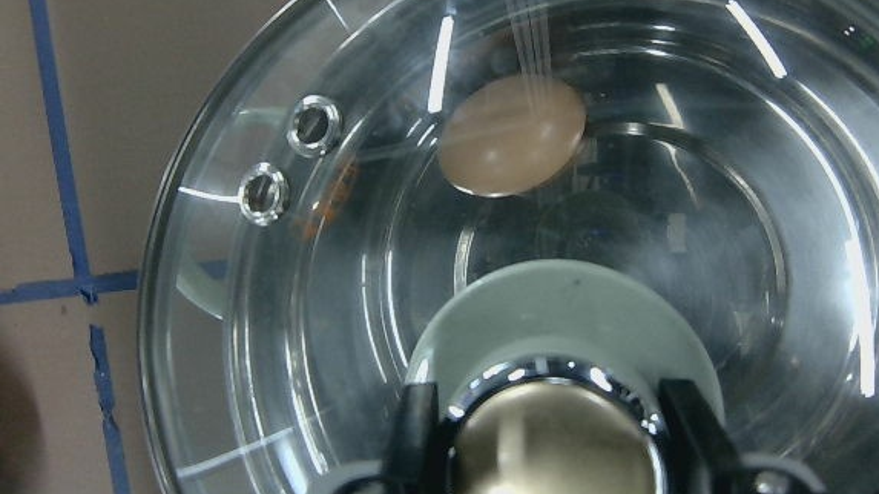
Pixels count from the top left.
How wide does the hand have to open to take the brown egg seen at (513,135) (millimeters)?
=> Looks like 61 millimetres.
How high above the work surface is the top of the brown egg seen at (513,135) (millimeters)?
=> It reaches 75 millimetres.
